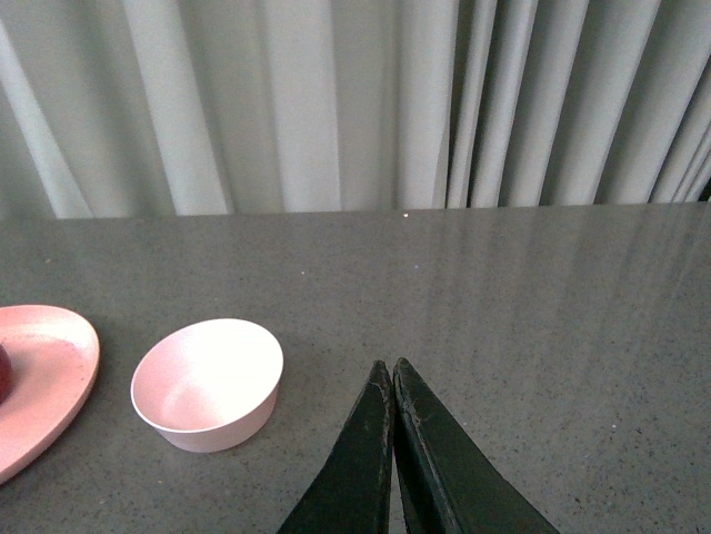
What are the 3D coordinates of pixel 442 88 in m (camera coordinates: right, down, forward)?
(0.116, -0.246, 0.589)

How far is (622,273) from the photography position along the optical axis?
22.21 inches

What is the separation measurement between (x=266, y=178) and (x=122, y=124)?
222 mm

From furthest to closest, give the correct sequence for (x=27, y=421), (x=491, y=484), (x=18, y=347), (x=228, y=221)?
(x=228, y=221) > (x=18, y=347) > (x=27, y=421) > (x=491, y=484)

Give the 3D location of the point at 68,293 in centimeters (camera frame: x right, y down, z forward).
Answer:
(-34.8, 2.5, 53.1)

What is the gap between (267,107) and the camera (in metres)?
0.633

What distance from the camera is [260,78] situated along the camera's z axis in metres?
0.612

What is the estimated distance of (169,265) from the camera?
1.913 ft

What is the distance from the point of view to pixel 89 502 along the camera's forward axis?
314 millimetres

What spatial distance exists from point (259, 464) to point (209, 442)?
0.137 feet

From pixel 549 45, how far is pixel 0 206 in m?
0.843

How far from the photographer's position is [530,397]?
0.393 m

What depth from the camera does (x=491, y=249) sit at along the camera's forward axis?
61.6 centimetres

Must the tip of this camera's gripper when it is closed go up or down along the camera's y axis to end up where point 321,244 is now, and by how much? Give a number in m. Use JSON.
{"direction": "up", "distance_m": 0.062}

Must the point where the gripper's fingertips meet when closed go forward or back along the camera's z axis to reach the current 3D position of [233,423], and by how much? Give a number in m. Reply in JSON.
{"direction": "forward", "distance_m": 0.227}

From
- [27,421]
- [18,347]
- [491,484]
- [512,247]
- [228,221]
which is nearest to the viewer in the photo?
[491,484]

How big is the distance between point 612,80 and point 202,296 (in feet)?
1.983

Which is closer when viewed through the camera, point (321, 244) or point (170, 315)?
point (170, 315)

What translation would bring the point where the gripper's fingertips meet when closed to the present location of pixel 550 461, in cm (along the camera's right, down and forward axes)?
(14.3, 12.4, 24.0)

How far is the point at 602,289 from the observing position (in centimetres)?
53.3

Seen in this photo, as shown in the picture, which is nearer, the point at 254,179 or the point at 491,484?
the point at 491,484

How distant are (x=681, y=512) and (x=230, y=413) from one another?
344mm

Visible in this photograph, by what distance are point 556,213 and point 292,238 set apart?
0.427 m

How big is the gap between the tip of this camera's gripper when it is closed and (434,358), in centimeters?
34.7

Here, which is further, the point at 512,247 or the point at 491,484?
the point at 512,247

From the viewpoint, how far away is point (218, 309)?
0.502m

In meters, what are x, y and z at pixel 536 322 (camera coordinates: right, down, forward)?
(0.197, 0.054, 0.482)
